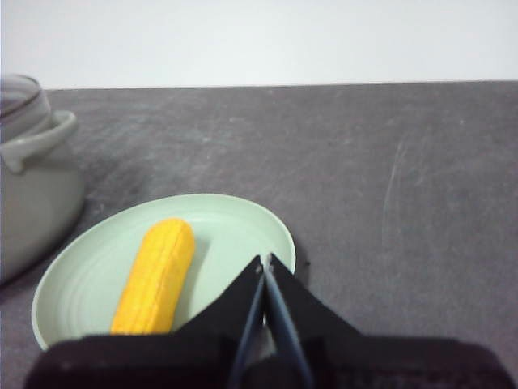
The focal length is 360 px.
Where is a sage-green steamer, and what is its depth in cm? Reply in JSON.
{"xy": [27, 194], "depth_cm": 29.9}
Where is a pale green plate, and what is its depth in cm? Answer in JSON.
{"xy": [235, 223], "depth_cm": 35.5}
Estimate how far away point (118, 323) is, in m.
0.233
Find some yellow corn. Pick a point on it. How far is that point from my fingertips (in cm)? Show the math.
Where the fingertips would meet: at (265, 263), depth ≈ 13.4 cm
Yellow corn: at (156, 276), depth ≈ 26.1 cm
Ahead = object depth - fingertip depth = 26.1 - 13.4 = 12.7 cm
Right of the fingertips ≈ -7.7 cm
Down from the fingertips ≈ 3.3 cm
Distance = √(ahead² + right² + down²) = √(12.7² + (-7.7)² + 3.3²) = 15.2 cm
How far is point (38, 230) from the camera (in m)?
0.313
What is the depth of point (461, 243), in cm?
32.0
